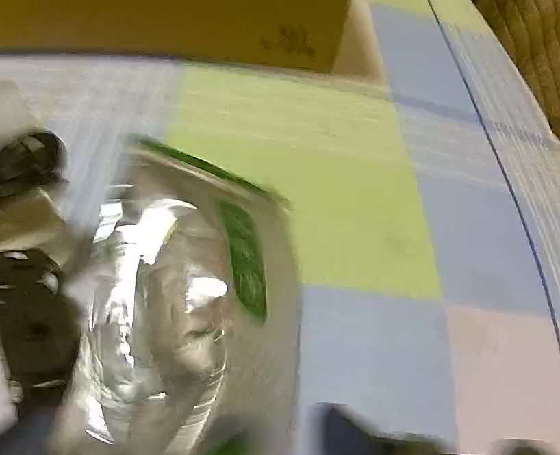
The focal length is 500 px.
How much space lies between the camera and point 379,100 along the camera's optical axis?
1.143 feet

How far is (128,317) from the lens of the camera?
0.418ft

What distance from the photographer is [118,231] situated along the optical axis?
142 millimetres

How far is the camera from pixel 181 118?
0.291 meters

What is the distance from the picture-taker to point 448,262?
25.9 cm

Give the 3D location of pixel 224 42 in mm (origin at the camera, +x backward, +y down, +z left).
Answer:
(-325, -123, 33)

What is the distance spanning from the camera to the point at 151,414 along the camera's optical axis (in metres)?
0.116

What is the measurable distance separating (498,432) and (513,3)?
665mm

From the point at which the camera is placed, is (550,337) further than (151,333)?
Yes

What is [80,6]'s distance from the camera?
290 millimetres

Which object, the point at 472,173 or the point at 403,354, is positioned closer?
the point at 403,354

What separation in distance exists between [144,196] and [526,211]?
0.253 metres

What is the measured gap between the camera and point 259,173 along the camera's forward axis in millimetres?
272

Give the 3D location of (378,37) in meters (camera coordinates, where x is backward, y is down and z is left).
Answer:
(-0.416, -0.163, -0.088)

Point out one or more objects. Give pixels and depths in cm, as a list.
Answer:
- desk (426,253): 26.0 cm

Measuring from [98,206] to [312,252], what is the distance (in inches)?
4.10

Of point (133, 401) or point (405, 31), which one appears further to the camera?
point (405, 31)

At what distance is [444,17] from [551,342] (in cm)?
37.6
